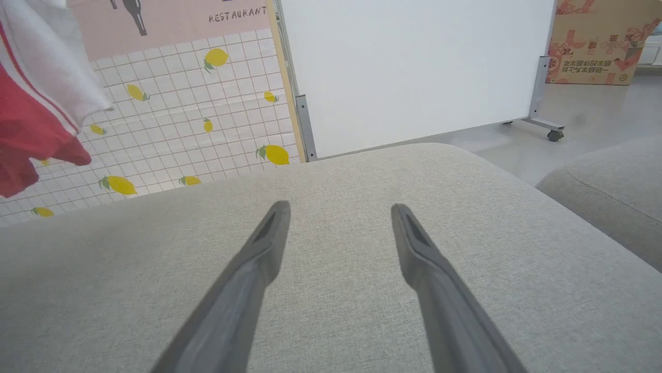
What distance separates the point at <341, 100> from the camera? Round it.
Approximately 1.08 meters
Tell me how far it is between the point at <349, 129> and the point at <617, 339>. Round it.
Approximately 1.05 meters
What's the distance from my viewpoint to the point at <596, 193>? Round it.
Approximately 0.36 meters
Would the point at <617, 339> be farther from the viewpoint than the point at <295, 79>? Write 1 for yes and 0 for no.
0
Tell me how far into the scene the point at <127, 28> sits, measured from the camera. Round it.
Approximately 0.72 meters
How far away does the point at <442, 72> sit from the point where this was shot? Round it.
Approximately 1.10 meters
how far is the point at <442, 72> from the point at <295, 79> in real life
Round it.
Approximately 0.63 meters
